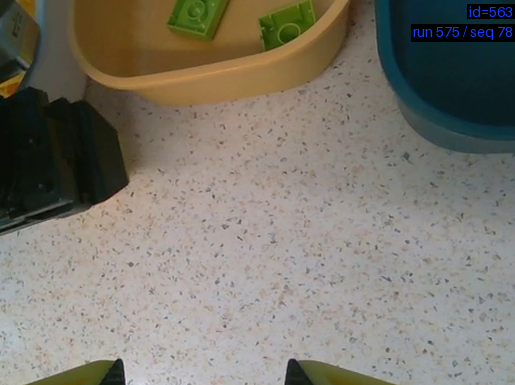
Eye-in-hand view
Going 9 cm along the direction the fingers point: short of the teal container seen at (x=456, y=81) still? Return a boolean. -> true
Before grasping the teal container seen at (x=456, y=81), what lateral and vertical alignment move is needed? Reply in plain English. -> Before approaching the teal container seen at (x=456, y=81), the arm must first move 13.5 cm right and 4.2 cm up.
